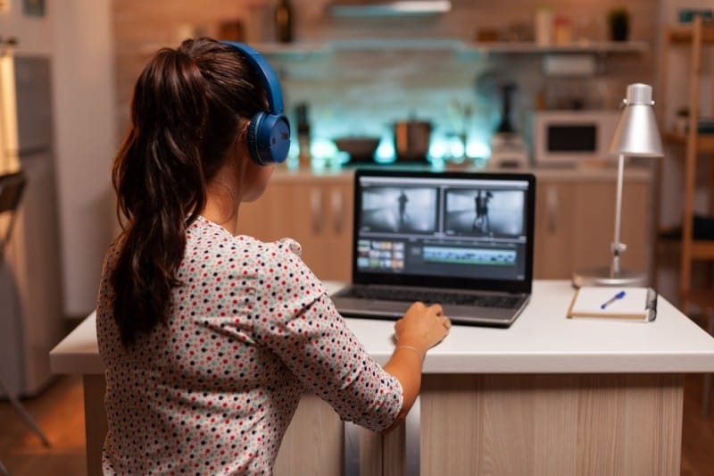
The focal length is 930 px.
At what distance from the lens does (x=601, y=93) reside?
15.9 ft

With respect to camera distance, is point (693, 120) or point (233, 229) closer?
point (233, 229)

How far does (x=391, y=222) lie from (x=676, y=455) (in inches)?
32.1

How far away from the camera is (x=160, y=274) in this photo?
1.22 m

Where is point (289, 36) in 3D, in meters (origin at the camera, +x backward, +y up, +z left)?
(-4.74, 1.03, 0.35)

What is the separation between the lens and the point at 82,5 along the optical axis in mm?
4699

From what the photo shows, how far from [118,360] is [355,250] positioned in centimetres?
100

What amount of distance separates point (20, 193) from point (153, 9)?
6.22 ft

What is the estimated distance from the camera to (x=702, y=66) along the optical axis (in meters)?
4.73

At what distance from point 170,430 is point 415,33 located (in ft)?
12.7

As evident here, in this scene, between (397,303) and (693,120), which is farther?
(693,120)

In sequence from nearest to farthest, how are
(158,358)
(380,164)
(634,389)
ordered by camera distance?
(158,358)
(634,389)
(380,164)

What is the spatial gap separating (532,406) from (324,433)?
0.43 metres

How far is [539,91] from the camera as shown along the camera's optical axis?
491cm

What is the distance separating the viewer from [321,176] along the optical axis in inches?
175

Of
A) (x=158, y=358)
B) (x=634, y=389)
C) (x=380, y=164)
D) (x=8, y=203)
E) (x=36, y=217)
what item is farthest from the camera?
(x=380, y=164)

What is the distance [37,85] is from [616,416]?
9.92 ft

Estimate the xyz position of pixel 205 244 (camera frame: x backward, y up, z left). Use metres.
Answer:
(-1.27, -0.01, 0.21)

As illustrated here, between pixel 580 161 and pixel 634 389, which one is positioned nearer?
pixel 634 389

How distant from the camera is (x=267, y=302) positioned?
4.08ft

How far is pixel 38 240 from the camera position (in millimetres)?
3961

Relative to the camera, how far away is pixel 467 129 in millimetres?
4926

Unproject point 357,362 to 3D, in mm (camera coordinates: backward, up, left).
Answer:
(-1332, -178, -1)
